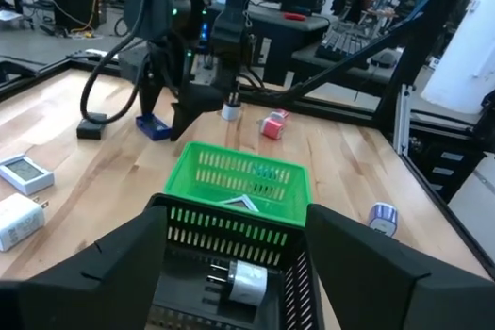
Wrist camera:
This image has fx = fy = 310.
[request] How far are the fingers' ends from the black basket seen at (217, 235)? Use a full sentence.
[reply] The black basket seen at (217, 235) is located 7.7 inches from the end effector's fingertips.
[request] Gripper needs to go left or right to reach the black block seen at (89, 130)? Use a full sentence.
[reply] For alignment with the black block seen at (89, 130), the direction of travel is left.
[request] side-to-side offset of the white charger seen at (5, 224) from fingertips
Use a full sentence.
[reply] Laterally, the white charger seen at (5, 224) lies away from the gripper tips by 7.6 inches left.
